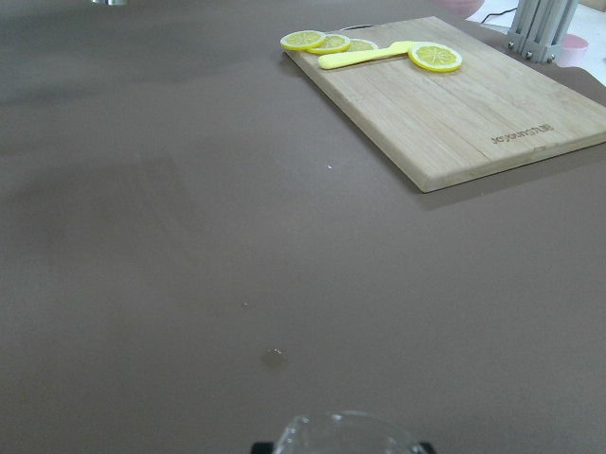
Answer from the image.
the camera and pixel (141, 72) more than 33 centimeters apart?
Yes
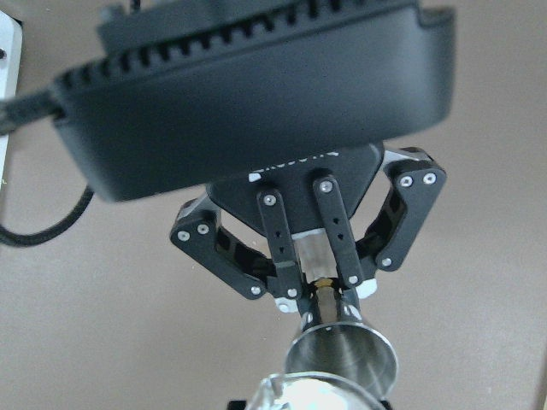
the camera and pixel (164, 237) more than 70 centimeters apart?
No
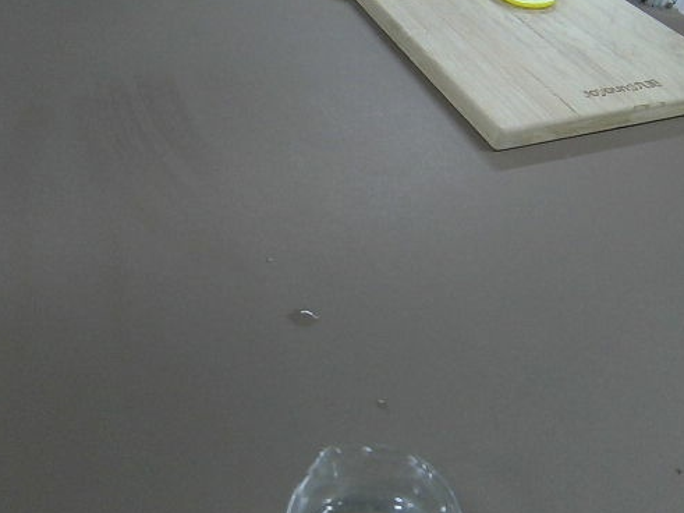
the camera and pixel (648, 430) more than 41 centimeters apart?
No
